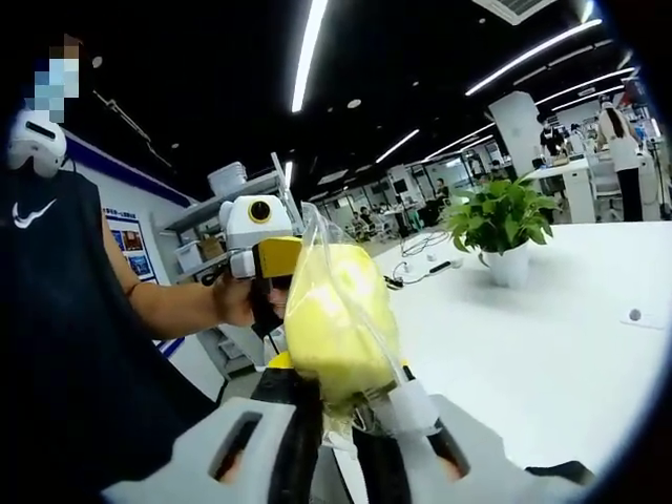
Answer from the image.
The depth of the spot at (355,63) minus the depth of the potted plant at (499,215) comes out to 155 cm.
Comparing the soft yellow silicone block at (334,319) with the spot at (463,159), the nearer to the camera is the soft yellow silicone block at (334,319).
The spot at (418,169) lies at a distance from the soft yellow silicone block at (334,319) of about 623 cm.
